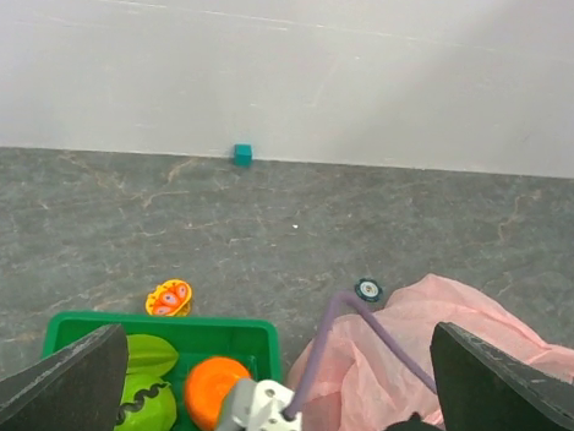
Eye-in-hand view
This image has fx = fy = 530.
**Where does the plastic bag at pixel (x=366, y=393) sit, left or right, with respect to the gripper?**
right

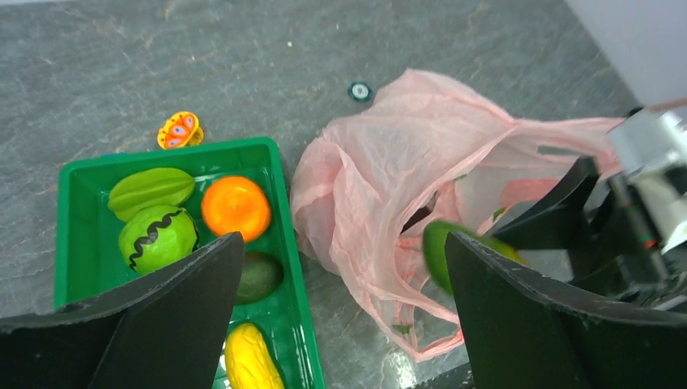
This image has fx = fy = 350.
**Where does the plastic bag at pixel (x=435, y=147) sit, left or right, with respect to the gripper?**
right

